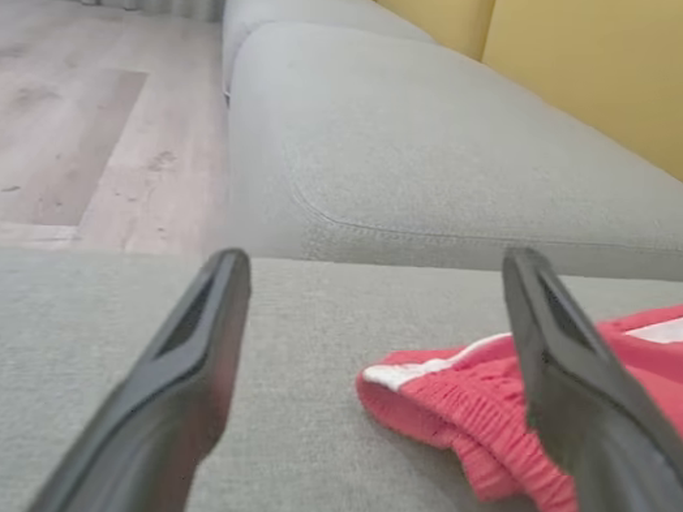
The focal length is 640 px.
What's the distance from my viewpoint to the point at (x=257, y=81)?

About 1065 mm.

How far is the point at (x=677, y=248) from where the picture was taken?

About 633 mm.

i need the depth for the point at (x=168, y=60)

About 2455 mm.

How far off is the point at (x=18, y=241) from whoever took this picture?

About 1104 mm.

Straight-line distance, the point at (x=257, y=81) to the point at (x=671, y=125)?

About 660 mm.

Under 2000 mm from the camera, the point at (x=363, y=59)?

Yes.

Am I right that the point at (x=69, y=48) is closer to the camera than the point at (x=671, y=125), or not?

No.

